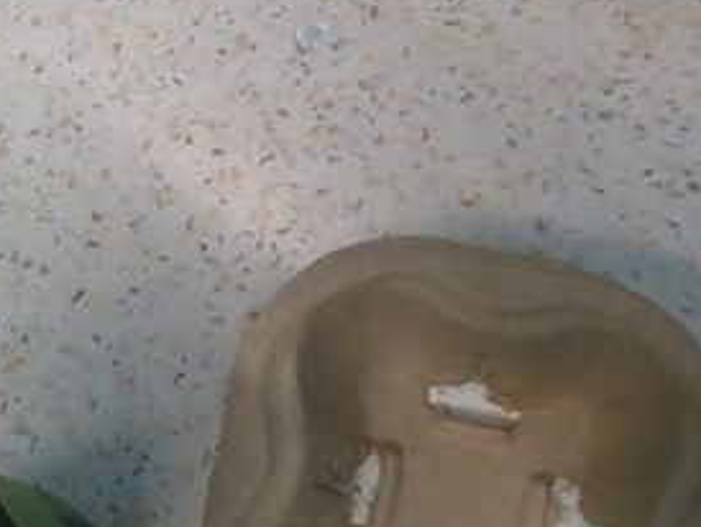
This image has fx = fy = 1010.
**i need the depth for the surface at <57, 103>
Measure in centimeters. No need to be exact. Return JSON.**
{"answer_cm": 28}

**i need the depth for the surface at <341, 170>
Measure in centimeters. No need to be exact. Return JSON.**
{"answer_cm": 27}

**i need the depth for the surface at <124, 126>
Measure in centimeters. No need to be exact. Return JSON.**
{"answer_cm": 27}

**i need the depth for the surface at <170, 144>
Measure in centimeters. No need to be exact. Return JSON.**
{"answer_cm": 27}

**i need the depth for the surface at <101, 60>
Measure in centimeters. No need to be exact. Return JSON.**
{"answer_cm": 28}

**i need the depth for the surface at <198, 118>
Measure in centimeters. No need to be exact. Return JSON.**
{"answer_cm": 27}

